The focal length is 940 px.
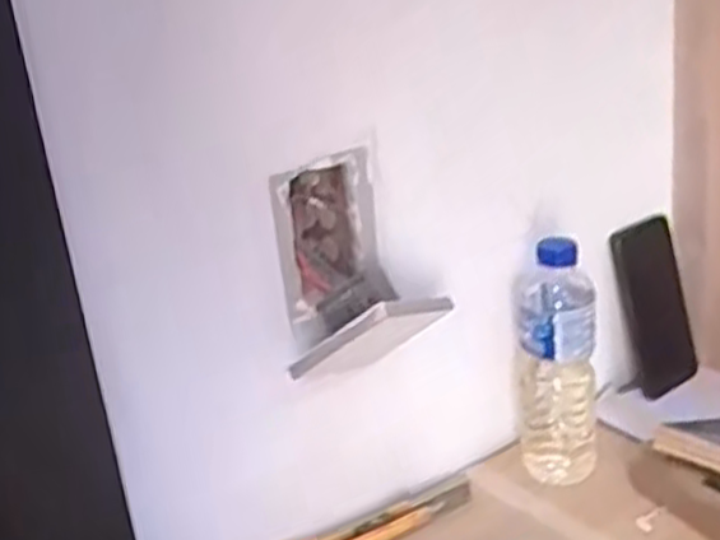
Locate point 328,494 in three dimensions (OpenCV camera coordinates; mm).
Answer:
(-28, 198, 828)

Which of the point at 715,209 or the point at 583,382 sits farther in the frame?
the point at 715,209

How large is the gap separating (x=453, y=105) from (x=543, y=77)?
10.7 centimetres

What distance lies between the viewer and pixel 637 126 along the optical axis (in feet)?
3.145

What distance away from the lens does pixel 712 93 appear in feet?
2.932

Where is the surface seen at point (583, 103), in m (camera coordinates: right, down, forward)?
(0.216, -0.161, 0.910)

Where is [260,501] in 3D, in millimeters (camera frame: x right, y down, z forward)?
(-82, 192, 780)

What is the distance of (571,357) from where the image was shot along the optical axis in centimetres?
79.9

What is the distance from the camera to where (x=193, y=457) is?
2.283 feet

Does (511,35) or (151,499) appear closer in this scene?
(151,499)

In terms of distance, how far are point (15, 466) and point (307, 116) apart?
307 mm

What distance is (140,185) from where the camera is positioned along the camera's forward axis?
0.359m

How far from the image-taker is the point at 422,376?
0.846 m

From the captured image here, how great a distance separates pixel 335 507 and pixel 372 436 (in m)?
0.075

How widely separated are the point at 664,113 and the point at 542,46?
0.201m

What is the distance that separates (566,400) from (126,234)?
1.663 ft

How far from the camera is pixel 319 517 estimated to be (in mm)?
836

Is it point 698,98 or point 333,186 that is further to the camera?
point 698,98

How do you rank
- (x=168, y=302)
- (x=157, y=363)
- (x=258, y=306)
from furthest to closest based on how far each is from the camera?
(x=258, y=306)
(x=157, y=363)
(x=168, y=302)

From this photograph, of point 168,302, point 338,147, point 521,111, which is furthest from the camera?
point 521,111

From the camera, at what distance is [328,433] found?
0.792 m

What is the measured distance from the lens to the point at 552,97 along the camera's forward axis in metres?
0.881
